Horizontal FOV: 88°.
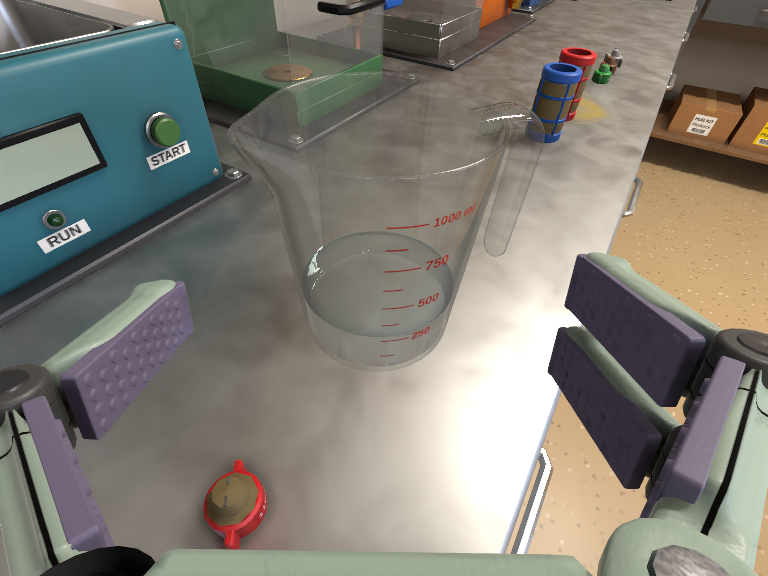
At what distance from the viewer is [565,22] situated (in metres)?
0.972

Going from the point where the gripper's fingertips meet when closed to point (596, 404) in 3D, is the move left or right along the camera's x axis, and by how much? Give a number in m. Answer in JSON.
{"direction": "right", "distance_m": 0.061}

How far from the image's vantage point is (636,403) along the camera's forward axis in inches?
3.91

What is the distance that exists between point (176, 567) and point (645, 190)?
103.54 inches

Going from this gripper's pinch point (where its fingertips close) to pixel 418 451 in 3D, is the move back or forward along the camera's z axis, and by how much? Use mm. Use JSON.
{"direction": "forward", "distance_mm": 92}

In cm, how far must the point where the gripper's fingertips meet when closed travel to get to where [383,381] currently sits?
13.3

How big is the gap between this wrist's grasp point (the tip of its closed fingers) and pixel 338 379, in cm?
13.5

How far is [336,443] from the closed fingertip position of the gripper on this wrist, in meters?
0.126

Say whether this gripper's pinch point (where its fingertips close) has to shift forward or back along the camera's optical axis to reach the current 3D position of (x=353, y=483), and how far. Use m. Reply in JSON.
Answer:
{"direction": "forward", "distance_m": 0.079}

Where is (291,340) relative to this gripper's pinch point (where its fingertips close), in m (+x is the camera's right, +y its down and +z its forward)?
(-0.061, 0.029, 0.143)

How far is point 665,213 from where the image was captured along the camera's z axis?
6.610 feet

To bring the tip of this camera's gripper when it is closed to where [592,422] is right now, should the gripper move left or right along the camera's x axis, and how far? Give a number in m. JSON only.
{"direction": "right", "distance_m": 0.061}

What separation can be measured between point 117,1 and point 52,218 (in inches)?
19.11

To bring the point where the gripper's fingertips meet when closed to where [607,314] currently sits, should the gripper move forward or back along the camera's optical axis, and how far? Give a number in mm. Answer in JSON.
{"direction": "back", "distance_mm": 26}

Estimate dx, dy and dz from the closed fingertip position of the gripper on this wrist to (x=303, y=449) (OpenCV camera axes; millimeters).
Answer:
(-42, 82, 91)

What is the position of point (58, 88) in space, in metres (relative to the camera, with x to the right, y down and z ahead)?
(-0.212, -0.130, 0.259)

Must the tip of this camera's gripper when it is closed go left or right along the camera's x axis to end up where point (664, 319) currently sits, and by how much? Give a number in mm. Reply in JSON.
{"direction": "right", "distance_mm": 63}

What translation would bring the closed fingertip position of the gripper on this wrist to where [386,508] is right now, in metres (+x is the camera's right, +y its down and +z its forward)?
(0.004, 0.104, 0.071)

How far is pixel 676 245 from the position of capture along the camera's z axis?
1.832 m

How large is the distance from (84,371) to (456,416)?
0.196 meters
